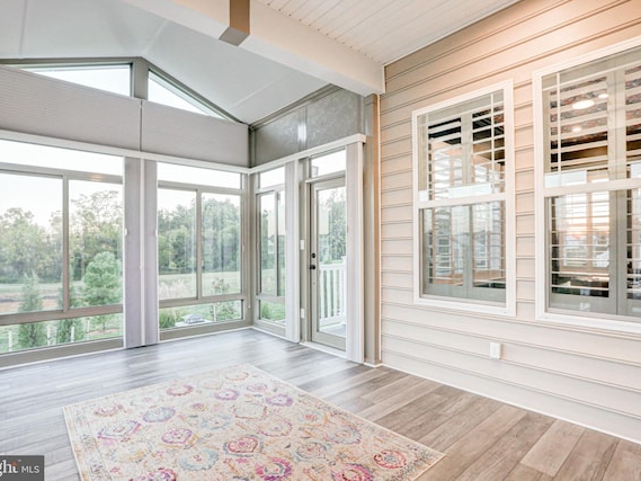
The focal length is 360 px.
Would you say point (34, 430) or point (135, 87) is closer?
point (34, 430)

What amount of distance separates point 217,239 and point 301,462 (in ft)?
12.8

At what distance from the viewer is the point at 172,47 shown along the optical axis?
4463 millimetres

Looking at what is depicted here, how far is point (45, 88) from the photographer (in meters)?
4.07

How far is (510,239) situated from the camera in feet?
9.44

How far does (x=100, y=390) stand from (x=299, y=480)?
223cm

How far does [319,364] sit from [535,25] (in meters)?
3.61

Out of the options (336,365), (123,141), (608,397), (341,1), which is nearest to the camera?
(608,397)

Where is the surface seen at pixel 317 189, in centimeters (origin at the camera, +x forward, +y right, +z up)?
(468, -4, 65)

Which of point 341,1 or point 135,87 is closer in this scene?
point 341,1

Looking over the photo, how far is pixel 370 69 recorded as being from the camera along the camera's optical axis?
376 cm

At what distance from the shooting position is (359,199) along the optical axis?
156 inches

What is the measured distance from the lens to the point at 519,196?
2.84m

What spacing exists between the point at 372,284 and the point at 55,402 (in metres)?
3.00

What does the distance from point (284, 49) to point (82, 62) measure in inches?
116

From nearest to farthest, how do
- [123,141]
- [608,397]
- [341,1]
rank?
[608,397], [341,1], [123,141]

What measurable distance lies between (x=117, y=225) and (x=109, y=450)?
300 centimetres

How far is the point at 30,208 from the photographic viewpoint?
407 centimetres

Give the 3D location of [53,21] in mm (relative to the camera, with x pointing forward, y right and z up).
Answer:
(3742, -2722, 2230)

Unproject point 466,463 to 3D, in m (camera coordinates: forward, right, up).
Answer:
(2.11, 0.86, -1.31)

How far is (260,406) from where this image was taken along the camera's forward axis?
288cm

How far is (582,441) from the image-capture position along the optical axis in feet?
7.60
